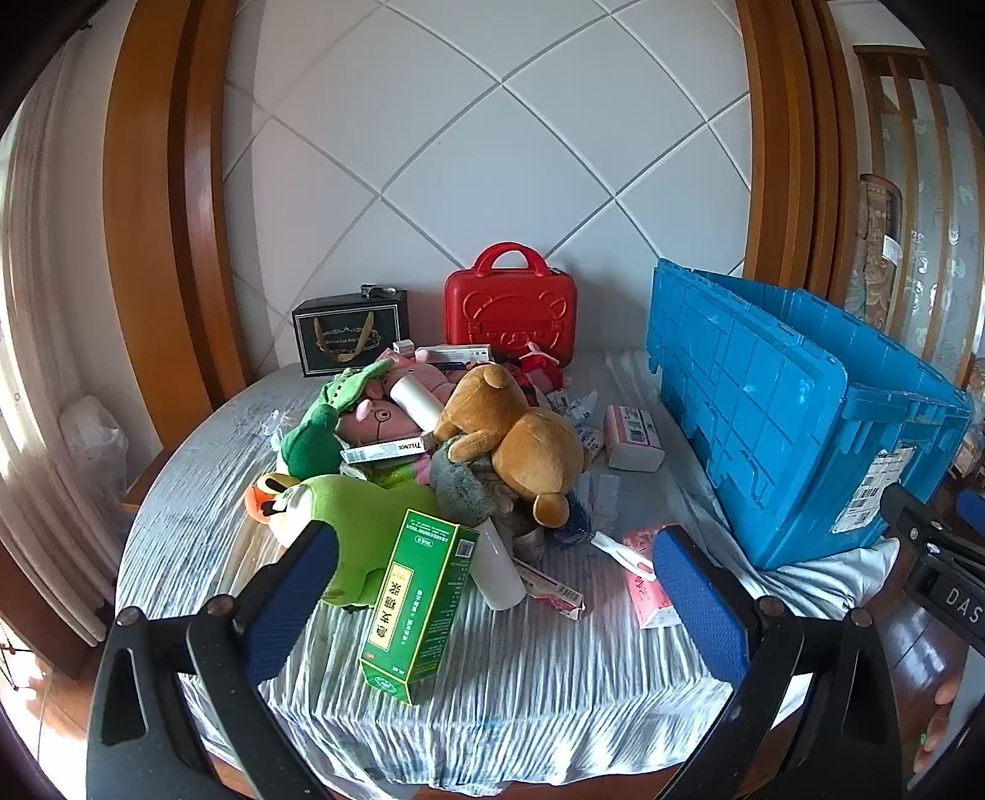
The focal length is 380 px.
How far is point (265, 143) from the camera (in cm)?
69.9
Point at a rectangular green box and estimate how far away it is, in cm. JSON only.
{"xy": [415, 609], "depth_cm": 28.4}
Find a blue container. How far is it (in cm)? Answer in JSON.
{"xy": [798, 407], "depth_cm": 25.7}
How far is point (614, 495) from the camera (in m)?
0.46
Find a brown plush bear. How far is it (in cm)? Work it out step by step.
Position in the image: (538, 454)
Edge pixels: (451, 395), (574, 483)
Apparent size = √((574 − 451)² + (483 − 395)²) = 151 px
Physical size ≈ 16.7 cm
Distance = focal length × physical size / apparent size = 380 × 16.7 / 151 = 42.0 cm
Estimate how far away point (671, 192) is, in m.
0.81
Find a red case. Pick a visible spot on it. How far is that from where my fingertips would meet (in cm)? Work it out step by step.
Where the fingertips would meet: at (490, 515), depth ≈ 13.1 cm
Red case: at (504, 309), depth ≈ 81.1 cm
Ahead = object depth − fingertip depth = 81.1 − 13.1 = 68.0 cm
Right of the fingertips ≈ 3.0 cm
Down from the fingertips ≈ -26.8 cm
Total distance = √(ahead² + right² + down²) = √(68.0² + 3.0² + (-26.8)²) = 73.2 cm
